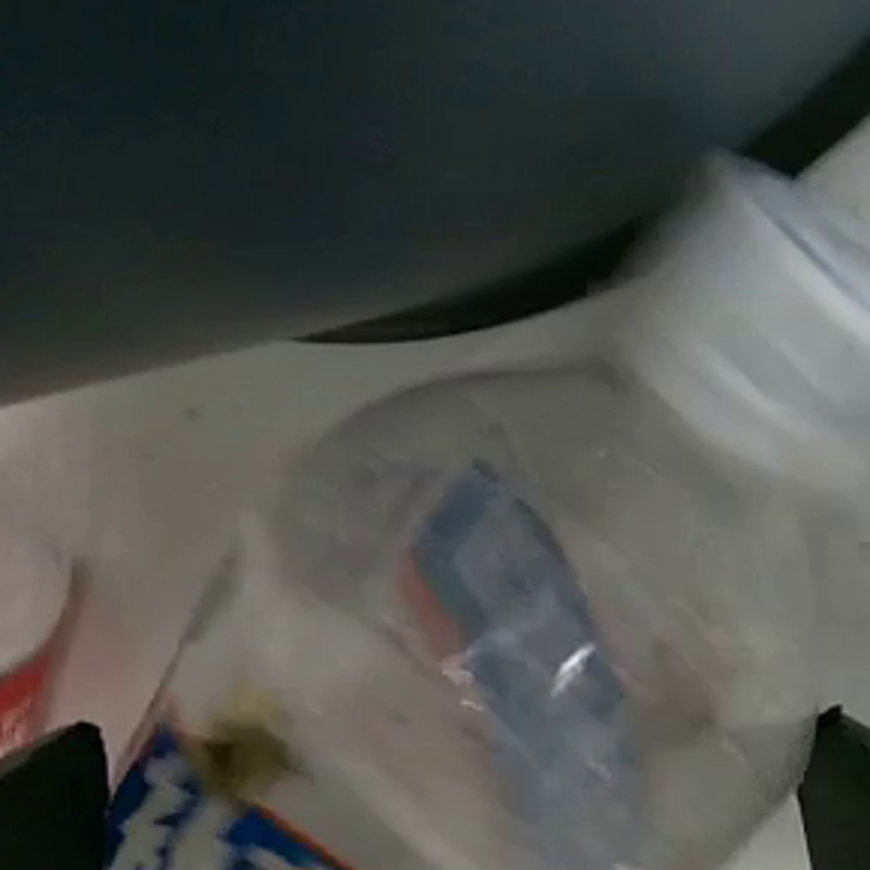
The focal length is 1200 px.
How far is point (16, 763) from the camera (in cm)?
12.5
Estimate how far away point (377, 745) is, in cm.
12.2
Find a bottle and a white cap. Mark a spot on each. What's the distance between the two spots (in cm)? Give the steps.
Bottle: pixel (486, 699), depth ≈ 12.3 cm
White cap: pixel (787, 344), depth ≈ 13.5 cm
Difference across the image ≈ 5.2 cm
Depth difference = 13.5 − 12.3 = 1.2 cm
Distance = √(difference across the image² + depth difference²) = √(5.2² + 1.2²) = 5.3 cm
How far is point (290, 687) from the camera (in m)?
0.125
